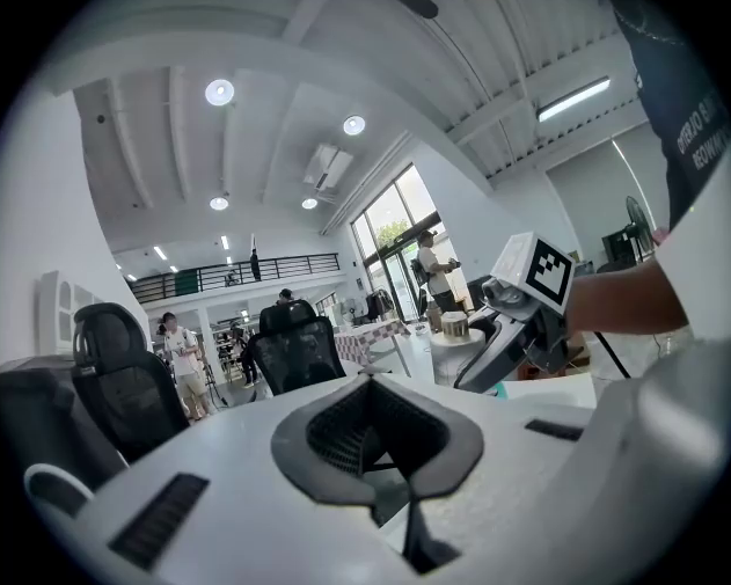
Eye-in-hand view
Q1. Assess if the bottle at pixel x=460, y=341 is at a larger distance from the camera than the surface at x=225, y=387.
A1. no

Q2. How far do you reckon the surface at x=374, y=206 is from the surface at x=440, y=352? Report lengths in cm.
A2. They're about 620.8 cm apart.

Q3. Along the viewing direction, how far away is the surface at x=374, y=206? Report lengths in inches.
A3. Its depth is about 221.1 in.

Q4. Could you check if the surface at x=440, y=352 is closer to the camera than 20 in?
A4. yes

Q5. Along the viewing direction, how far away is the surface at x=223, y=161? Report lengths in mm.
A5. Close to 3459 mm.

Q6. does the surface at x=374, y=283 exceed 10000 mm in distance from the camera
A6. no

